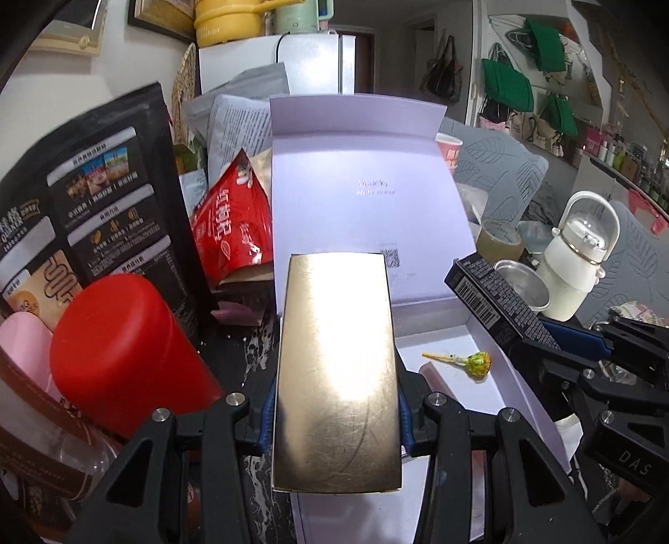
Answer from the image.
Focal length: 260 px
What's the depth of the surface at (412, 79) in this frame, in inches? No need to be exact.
It's about 79in away.
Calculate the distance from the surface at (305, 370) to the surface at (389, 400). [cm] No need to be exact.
It comes to 3cm.
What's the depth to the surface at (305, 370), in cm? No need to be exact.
That's 9cm.
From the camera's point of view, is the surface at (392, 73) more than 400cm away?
No
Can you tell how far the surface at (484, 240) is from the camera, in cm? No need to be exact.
It's 37cm away.
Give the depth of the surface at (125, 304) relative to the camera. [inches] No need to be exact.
Maybe 4in.
